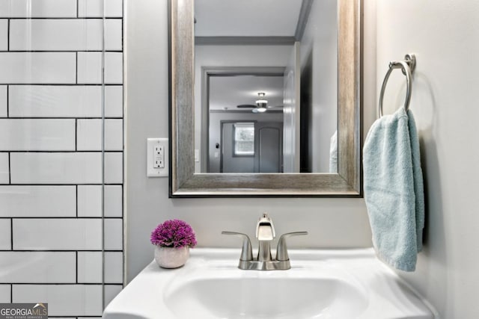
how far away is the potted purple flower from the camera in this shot 1046 mm
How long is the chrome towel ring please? 171 mm
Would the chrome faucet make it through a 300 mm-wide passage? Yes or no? Yes
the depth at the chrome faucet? 1085 mm
